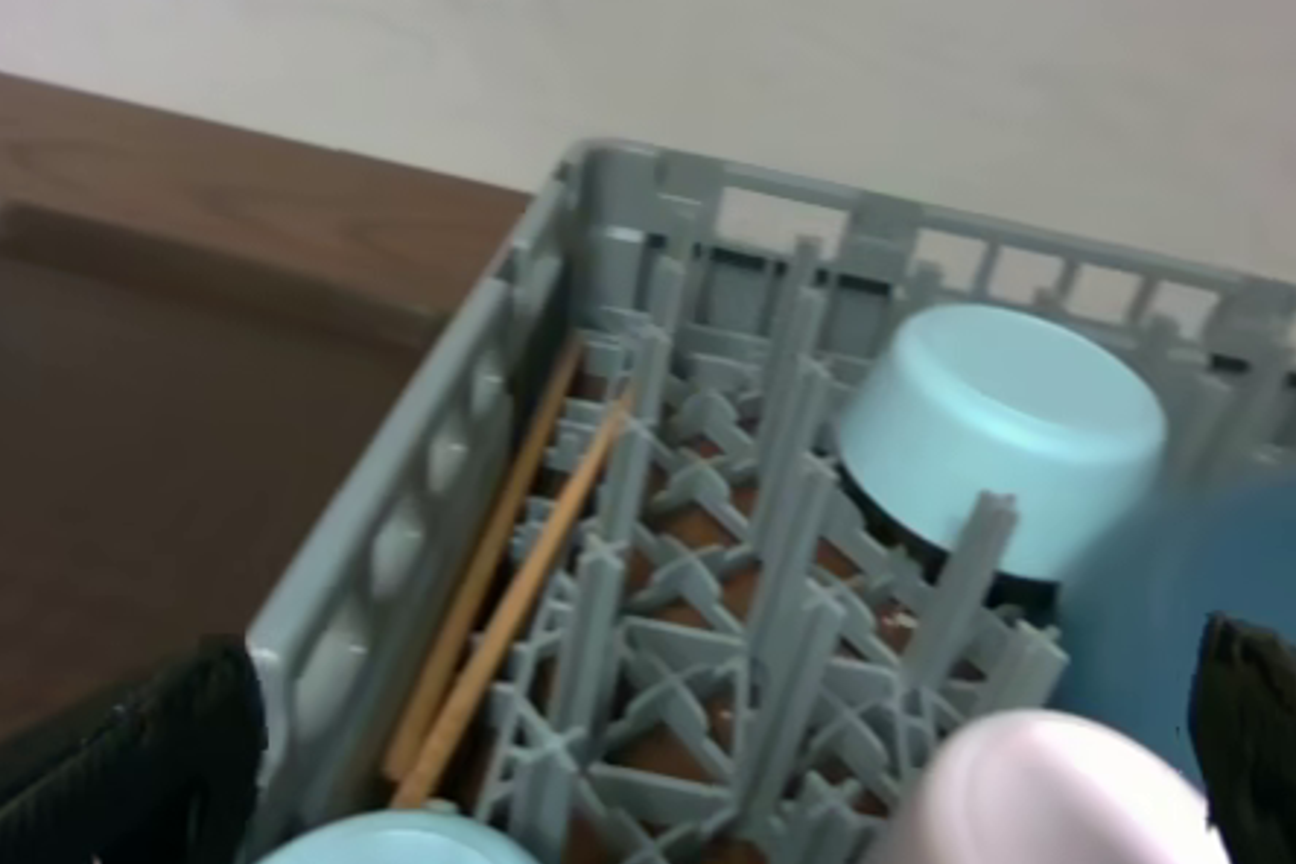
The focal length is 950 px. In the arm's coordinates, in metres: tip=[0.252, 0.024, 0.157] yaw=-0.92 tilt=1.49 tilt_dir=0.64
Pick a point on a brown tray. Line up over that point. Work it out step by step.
Brown tray: pixel (86, 398)
Where the gripper would land: below the image
Offset right in the image ≈ -0.219 m
Offset up in the image ≈ 0.241 m
Image right, in the arm's axes = (cos(yaw), sin(yaw)) = (cos(-0.92), sin(-0.92)) = (0.606, -0.796)
Image up, in the arm's axes = (-sin(yaw), cos(yaw)) = (0.796, 0.606)
Move = offset right × image right + offset up × image up = -0.219 × (0.606, -0.796) + 0.241 × (0.796, 0.606) = (0.059, 0.320) m
Target = tip + move = (0.252, 0.024) + (0.059, 0.320) = (0.311, 0.344) m
Distance to move = √(0.059² + 0.320²) = 0.325 m
Already lined up (within 0.02 m)? 0.325 ≥ 0.02, so no
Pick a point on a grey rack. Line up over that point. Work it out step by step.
Grey rack: pixel (742, 325)
Where the gripper would land: below the image
Offset right in the image ≈ 0.037 m
Offset up in the image ≈ 0.358 m
Image right, in the arm's axes = (cos(yaw), sin(yaw)) = (cos(-0.92), sin(-0.92)) = (0.606, -0.796)
Image up, in the arm's axes = (-sin(yaw), cos(yaw)) = (0.796, 0.606)
Move = offset right × image right + offset up × image up = 0.037 × (0.606, -0.796) + 0.358 × (0.796, 0.606) = (0.307, 0.187) m
Target = tip + move = (0.252, 0.024) + (0.307, 0.187) = (0.559, 0.211) m
Distance to move = √(0.307² + 0.187²) = 0.359 m
Already lined up (within 0.02 m)? 0.359 ≥ 0.02, so no
